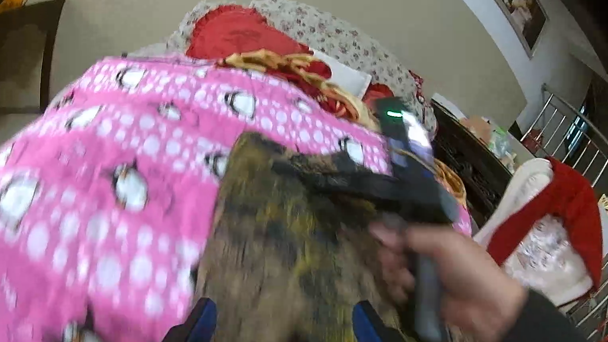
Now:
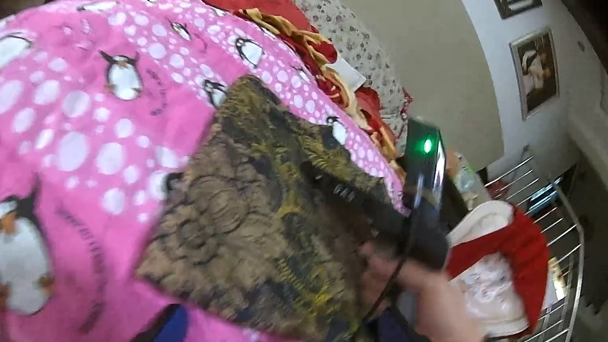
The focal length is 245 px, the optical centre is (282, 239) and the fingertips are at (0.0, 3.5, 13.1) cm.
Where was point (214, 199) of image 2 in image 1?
[229, 283]
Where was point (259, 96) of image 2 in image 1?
[260, 152]
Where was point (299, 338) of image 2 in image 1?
out of view
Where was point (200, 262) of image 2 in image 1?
[230, 338]
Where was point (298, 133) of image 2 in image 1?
[310, 174]
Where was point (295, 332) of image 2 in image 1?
out of view
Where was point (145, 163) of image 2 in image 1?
[170, 264]
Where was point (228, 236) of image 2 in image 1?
[249, 309]
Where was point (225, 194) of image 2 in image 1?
[238, 276]
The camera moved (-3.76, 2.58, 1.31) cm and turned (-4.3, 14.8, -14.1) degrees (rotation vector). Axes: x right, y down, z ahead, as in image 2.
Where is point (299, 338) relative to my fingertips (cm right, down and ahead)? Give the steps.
In image 1: out of view, so can't triangulate
Depth by eye ≈ 15.3 cm
Right of the camera ≈ 1.1 cm
Down from the camera ≈ 6.6 cm
From the fingertips = (right, down, depth) - fingertips = (1.1, 6.6, 15.3) - (0.0, 3.5, 13.1) = (1.1, 3.1, 2.2) cm
Is that point where the fingertips would close? no
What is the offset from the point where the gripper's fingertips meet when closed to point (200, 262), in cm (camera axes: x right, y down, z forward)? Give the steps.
In image 1: (230, 338)
Lens distortion: small
With the camera's turn undone = (230, 338) rotated by (4.3, -14.8, 14.1) degrees = (138, 302)
Parallax in x = 138 - 200 = -62 px
Pixels from centre = 138 - 282 = -144 px
Depth = (focal length * move right - pixels from centre * move ahead) / parallax = (245 * (-3.76) - (-144) * 1.31) / (-62) = (-921.2 - (-188.64)) / (-62) = -732.56 / (-62) = 11.8 cm
Right of the camera ≈ -4.1 cm
Down from the camera ≈ 1.2 cm
From the fingertips = (right, down, depth) - fingertips = (-4.1, 1.2, 11.8) - (0.0, 3.5, 13.1) = (-4.1, -2.3, -1.3) cm
Is that point where the fingertips would close? no
